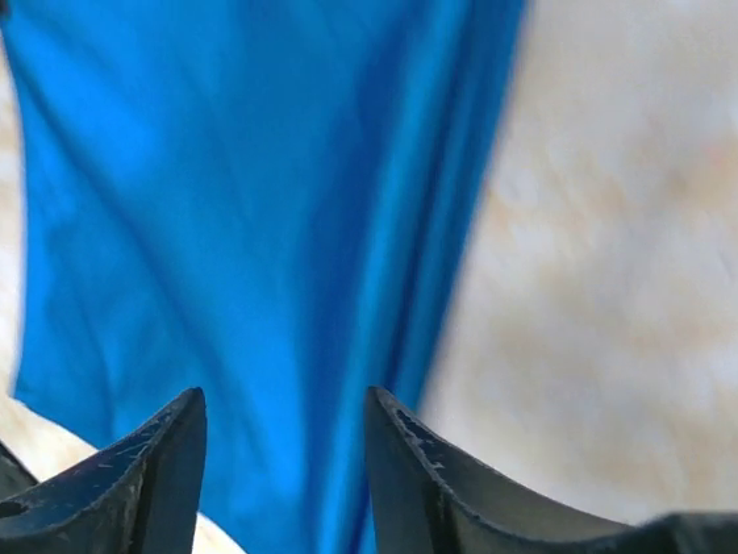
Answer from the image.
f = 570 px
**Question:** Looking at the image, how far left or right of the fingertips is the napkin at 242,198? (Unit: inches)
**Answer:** Left 0.7 in.

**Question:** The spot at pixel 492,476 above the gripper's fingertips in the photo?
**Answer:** No.

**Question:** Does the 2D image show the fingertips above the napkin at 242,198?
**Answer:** No.

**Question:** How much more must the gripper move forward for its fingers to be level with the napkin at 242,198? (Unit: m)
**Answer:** 0.104 m.

